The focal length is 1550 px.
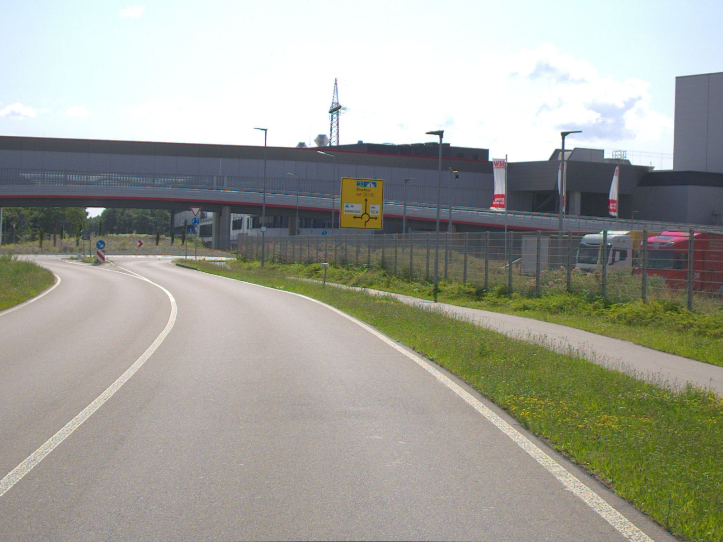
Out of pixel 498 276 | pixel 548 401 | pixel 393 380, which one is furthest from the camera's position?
pixel 498 276

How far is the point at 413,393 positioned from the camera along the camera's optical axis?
15.7 metres

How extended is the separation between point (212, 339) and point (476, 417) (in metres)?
10.8

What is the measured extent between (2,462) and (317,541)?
11.8ft

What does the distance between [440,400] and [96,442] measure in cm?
424

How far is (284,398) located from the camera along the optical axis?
15.3 m

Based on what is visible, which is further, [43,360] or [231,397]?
[43,360]

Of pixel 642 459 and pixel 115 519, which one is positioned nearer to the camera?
pixel 115 519

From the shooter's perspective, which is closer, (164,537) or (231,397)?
(164,537)

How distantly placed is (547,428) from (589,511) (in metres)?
3.86

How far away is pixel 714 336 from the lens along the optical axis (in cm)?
2752

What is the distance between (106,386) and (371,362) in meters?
4.36

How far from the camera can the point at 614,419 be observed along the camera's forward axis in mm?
13800

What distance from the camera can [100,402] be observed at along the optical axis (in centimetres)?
1469

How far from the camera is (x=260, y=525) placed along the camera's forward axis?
8.46 m

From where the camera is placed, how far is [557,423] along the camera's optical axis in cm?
1281

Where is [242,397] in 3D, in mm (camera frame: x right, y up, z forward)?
(-1171, -1237, 15200)

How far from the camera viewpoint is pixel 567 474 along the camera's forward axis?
10.4 metres

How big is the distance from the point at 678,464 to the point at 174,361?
33.3 ft

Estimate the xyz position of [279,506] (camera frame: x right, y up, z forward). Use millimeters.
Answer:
(-481, -1376, 9101)

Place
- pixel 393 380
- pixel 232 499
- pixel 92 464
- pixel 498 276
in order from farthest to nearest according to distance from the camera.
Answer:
pixel 498 276
pixel 393 380
pixel 92 464
pixel 232 499

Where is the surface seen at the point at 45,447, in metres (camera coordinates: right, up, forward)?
(-2.36, -1.31, 11.55)

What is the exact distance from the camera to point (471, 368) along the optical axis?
18352 millimetres
